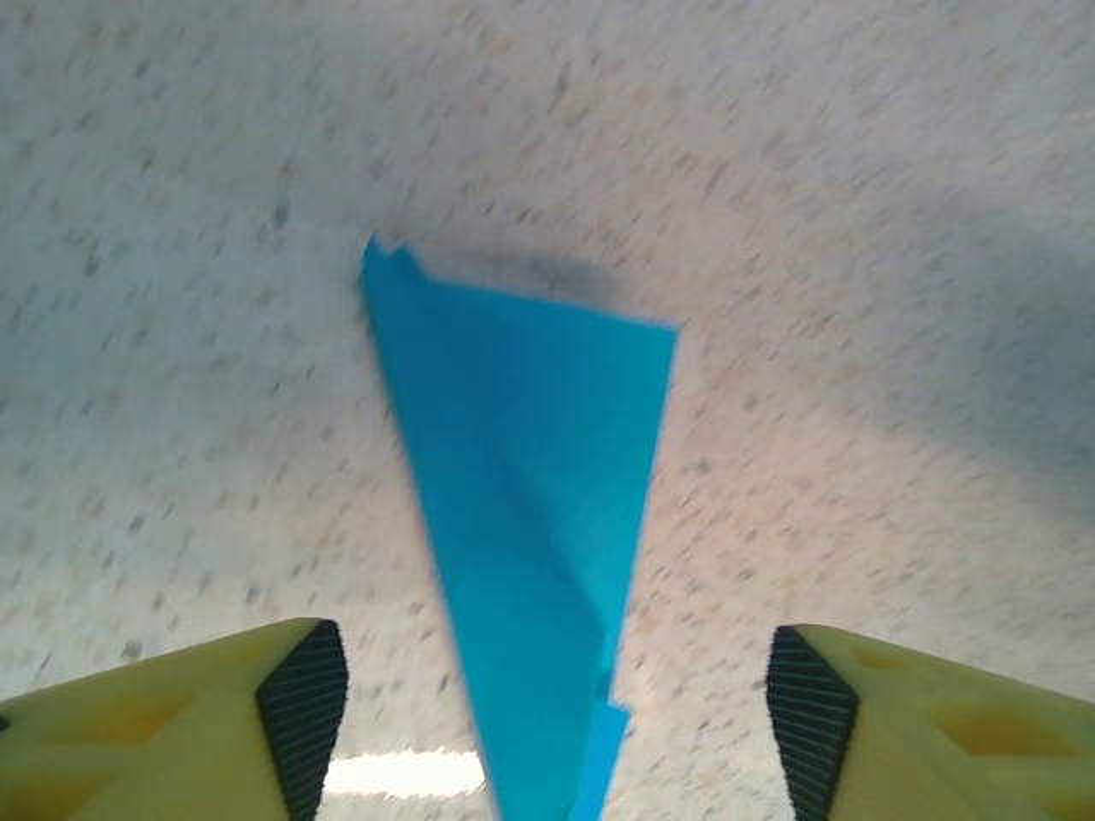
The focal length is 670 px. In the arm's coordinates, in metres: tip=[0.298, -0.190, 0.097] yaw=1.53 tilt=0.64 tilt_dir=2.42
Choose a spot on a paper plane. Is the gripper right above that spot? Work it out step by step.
Paper plane: at (531, 513)
Going straight down, the gripper lands at: (416, 544)
Error right in the image ≈ 0.027 m
Error up in the image ≈ 0.008 m
Image right, in the arm's axes = (cos(yaw), sin(yaw)) = (cos(1.53), sin(1.53)) = (0.041, 0.999)
Image up, in the arm's axes = (-sin(yaw), cos(yaw)) = (-0.999, 0.041)
Move = error right × image right + error up × image up = 0.027 × (0.041, 0.999) + 0.008 × (-0.999, 0.041) = (-0.007, 0.027) m
Target = tip + move = (0.298, -0.190) + (-0.007, 0.027) = (0.291, -0.163) m
Length of the move = √((-0.007)² + 0.027²) = 0.028 m
Lined up (within 0.02 m)? 0.028 ≥ 0.02, so no
